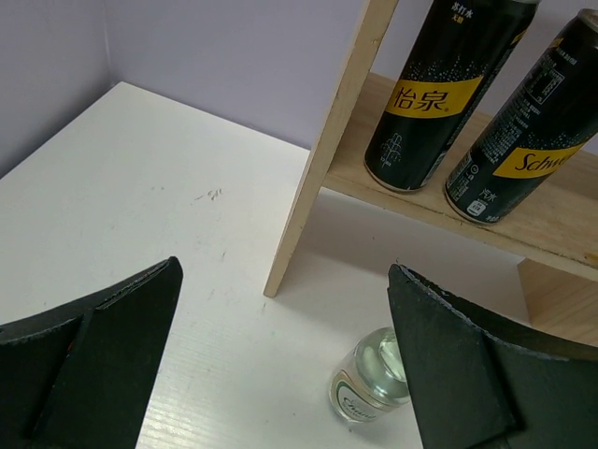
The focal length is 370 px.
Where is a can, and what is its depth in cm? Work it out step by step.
Pixel: (547, 121)
Edges: (510, 98), (577, 150)
Size in the image = √((577 − 510)² + (150 − 98)²) = 85 px
Real size ≈ 5.4 cm
Depth = focal length × real size / size in the image = 370 × 5.4 / 85 = 23.5 cm
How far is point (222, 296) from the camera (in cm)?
43.3
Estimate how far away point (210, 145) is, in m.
0.587
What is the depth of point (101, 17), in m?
0.554
